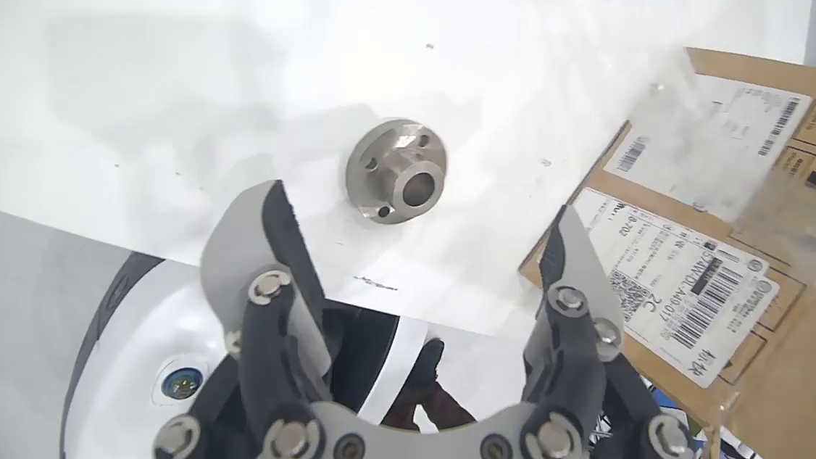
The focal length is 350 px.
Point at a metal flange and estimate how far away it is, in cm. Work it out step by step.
Position in the image: (395, 182)
Edge pixels: (368, 219), (425, 125)
Span in pixels = √((425 - 368)² + (219 - 125)²) = 110 px
Actual span ≈ 5.5 cm
Depth = focal length × actual span / span in pixels = 350 × 5.5 / 110 = 17.5 cm
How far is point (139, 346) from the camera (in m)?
0.438
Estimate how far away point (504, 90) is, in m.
0.204
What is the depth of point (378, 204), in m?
0.172
